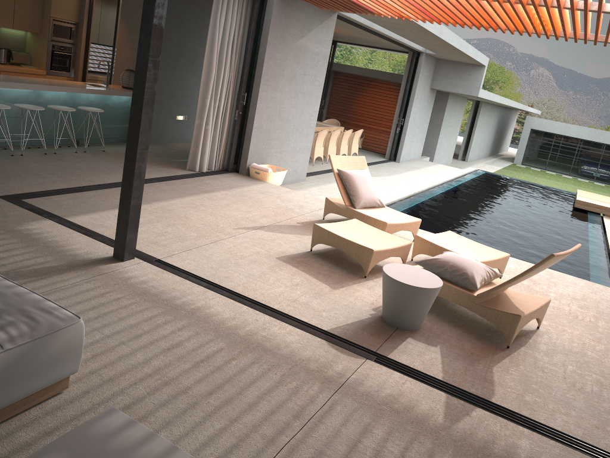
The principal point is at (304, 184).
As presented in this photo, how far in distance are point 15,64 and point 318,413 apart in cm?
915

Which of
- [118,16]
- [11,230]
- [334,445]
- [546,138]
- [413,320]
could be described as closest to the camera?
[334,445]

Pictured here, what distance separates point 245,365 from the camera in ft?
10.3

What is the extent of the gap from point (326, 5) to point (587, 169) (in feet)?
84.7

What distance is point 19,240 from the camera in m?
4.27

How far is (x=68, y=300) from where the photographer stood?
3.48 meters

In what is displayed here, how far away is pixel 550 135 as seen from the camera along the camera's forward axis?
96.7 feet

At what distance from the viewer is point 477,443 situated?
2822 millimetres

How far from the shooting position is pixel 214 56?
300 inches

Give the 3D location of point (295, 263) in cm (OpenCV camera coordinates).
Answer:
(-9, 75, 501)

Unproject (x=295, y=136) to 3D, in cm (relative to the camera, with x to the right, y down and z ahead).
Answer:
(-17, -87, 962)

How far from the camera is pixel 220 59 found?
7.82 m

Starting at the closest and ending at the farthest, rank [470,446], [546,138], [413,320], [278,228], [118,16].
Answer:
[470,446] < [413,320] < [278,228] < [118,16] < [546,138]

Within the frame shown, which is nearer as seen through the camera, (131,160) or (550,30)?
(131,160)

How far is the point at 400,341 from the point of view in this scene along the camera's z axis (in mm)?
3851

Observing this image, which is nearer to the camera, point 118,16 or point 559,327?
point 559,327

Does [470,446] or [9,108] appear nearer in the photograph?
[470,446]

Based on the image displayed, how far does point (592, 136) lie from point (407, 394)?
2954cm

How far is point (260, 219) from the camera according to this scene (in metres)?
6.23

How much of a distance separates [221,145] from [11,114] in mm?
2943

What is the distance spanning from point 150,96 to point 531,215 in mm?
9754

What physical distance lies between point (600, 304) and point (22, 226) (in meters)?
5.71

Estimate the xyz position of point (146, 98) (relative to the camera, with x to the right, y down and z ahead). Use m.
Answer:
(-1.21, -0.65, 4.00)
